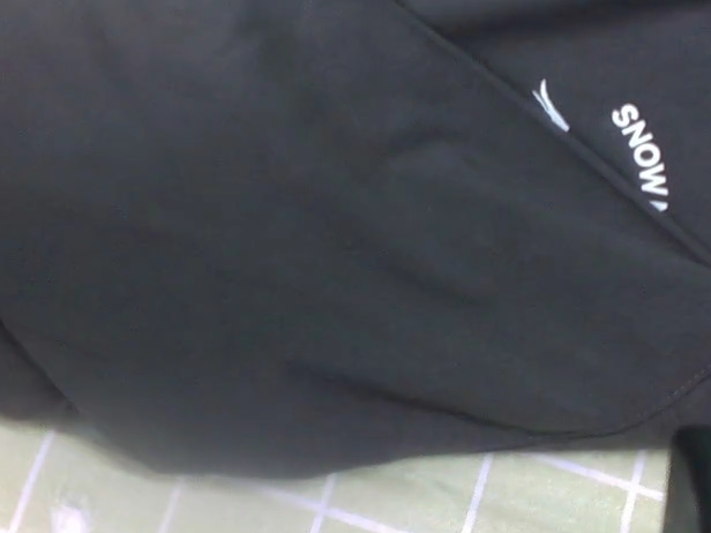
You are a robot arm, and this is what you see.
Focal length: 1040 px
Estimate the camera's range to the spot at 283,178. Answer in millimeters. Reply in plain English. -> From the lens, the spot at 283,178 is about 383 millimeters away.
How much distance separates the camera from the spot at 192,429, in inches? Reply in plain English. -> The camera is separated from the spot at 192,429 by 14.5 inches.
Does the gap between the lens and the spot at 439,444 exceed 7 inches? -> yes
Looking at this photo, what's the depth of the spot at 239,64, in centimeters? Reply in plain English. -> Along the camera's viewing axis, the spot at 239,64 is 39.1 centimeters out.
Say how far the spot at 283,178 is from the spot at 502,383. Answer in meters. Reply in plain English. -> The segment joining the spot at 283,178 and the spot at 502,383 has a length of 0.108 meters.
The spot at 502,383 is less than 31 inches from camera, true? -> yes
